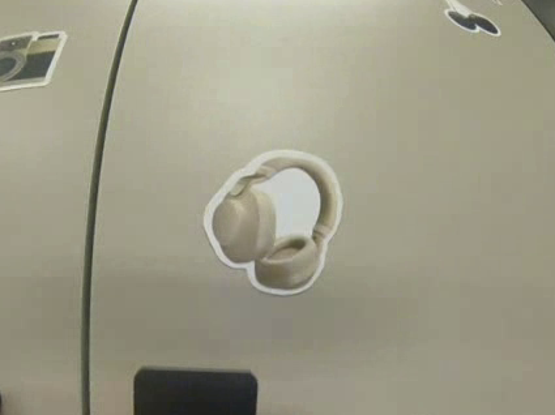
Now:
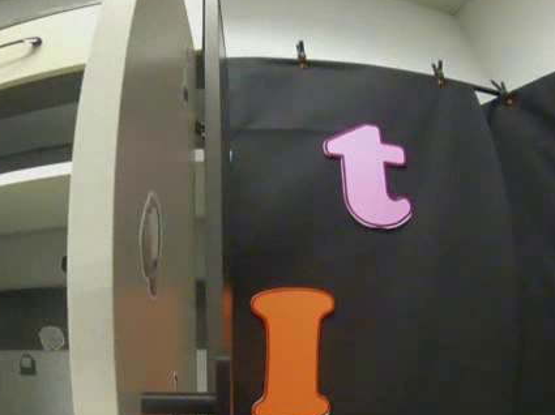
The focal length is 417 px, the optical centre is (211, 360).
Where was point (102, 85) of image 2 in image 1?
moved
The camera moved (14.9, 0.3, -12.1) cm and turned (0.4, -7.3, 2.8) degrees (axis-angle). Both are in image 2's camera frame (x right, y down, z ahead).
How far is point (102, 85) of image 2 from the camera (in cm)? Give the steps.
In image 1: it moved, so can't triangulate
Estimated depth ≈ 12.2 cm
